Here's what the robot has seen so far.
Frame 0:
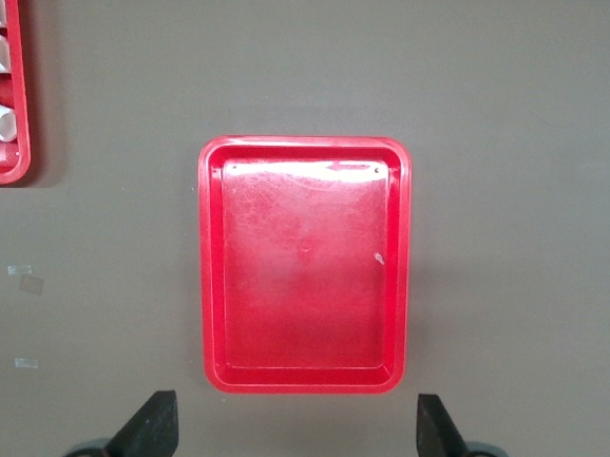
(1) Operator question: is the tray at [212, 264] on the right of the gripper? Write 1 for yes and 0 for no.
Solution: 0
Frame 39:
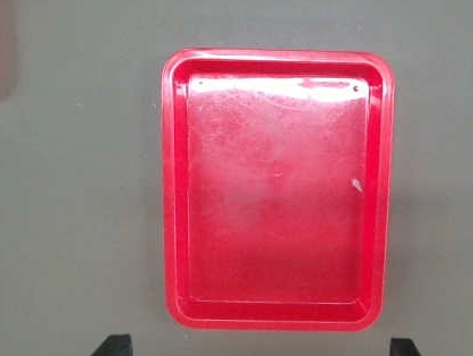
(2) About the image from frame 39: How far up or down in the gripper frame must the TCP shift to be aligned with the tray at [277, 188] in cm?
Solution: up by 1.6
